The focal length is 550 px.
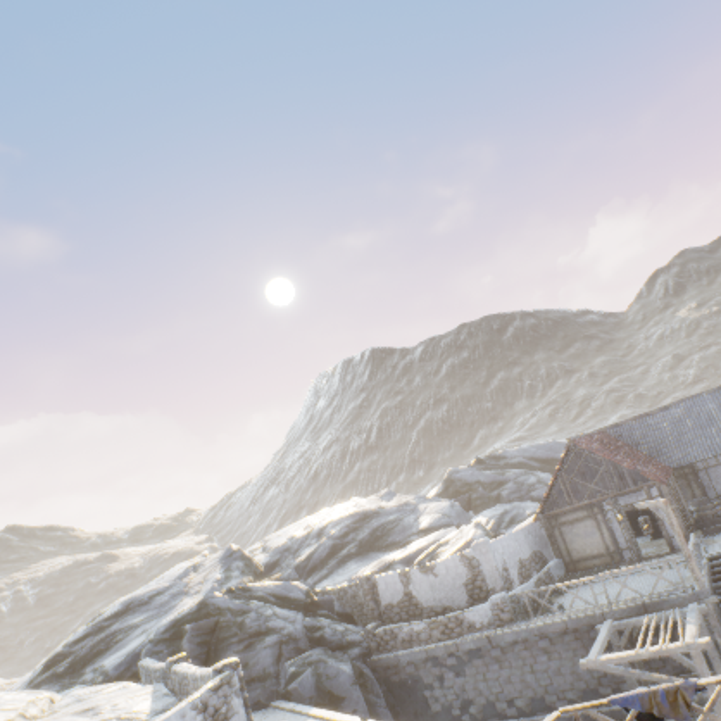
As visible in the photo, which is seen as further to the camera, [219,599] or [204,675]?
[219,599]

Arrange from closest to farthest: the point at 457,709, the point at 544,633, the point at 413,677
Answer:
the point at 544,633 → the point at 457,709 → the point at 413,677

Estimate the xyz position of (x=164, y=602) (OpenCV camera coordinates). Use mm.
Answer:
(-10242, 13046, 30562)

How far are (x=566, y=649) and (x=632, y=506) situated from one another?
7546 millimetres

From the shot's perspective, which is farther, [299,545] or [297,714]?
[299,545]

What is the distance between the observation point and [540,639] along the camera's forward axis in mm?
20015

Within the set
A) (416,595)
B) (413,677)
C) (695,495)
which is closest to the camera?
(413,677)

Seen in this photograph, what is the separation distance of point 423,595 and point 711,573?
1150cm

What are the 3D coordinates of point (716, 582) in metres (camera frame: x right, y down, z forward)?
(13.37, 8.37, 19.55)

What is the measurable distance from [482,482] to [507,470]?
8.23 feet

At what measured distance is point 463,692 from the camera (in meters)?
21.3

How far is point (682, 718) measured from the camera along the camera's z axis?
360 inches

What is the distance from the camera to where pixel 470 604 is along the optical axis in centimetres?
2279

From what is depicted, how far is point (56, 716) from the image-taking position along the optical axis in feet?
66.4

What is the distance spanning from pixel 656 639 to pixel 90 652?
2724cm

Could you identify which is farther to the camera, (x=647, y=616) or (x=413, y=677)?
(x=413, y=677)

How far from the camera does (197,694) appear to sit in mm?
14005

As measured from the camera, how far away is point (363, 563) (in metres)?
33.3

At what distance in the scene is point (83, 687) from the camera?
981 inches

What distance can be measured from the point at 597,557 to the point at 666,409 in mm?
9910

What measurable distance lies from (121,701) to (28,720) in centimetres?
449

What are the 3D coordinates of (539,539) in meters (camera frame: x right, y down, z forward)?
(8.61, 8.60, 25.65)

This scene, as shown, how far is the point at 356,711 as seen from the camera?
2176 cm
